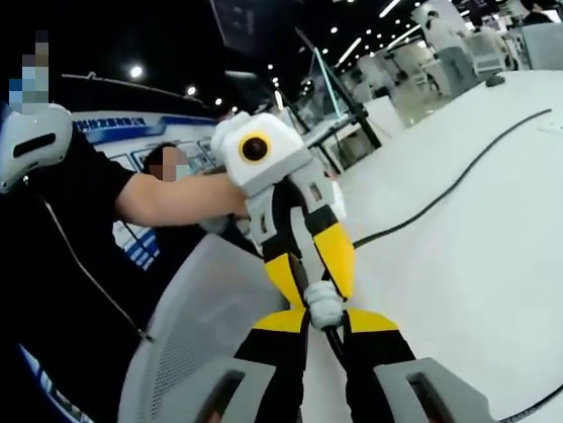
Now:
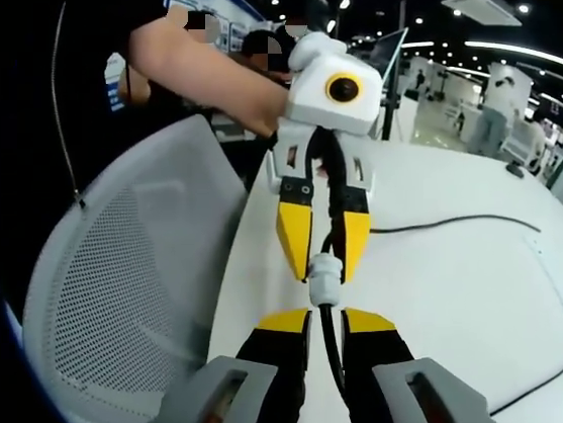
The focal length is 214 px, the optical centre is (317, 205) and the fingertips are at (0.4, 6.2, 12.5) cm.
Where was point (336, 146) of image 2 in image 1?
[293, 187]
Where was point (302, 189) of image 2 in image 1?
[280, 243]
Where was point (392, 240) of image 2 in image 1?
[422, 225]
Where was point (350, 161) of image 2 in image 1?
[307, 191]
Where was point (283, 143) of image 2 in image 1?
[255, 218]
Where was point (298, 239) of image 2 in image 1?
[287, 286]
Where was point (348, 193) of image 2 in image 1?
[313, 219]
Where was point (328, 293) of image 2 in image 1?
[323, 317]
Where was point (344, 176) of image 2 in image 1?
[306, 207]
